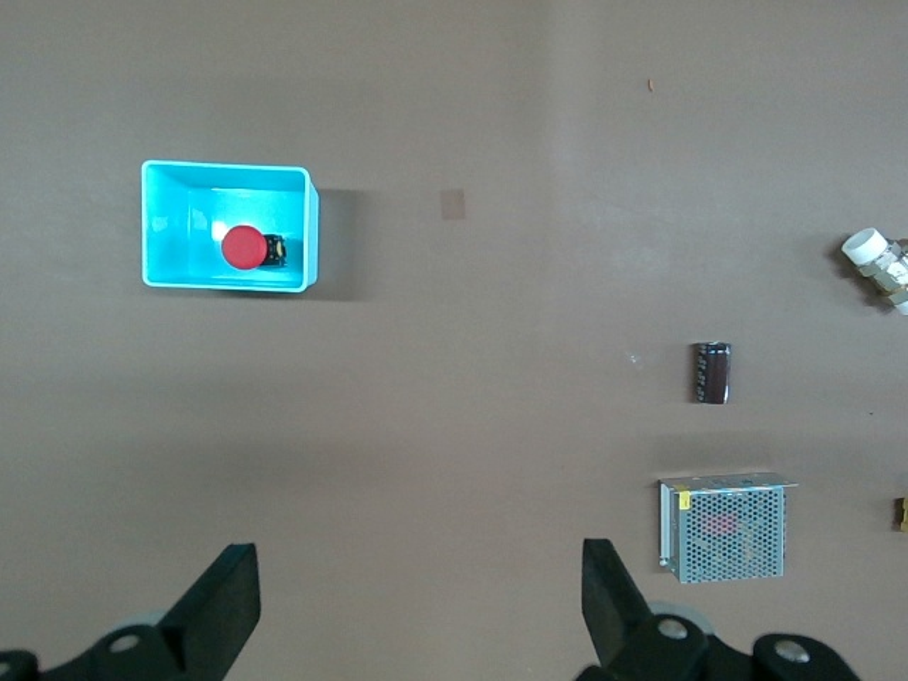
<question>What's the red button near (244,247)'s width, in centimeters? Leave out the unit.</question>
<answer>3.7</answer>
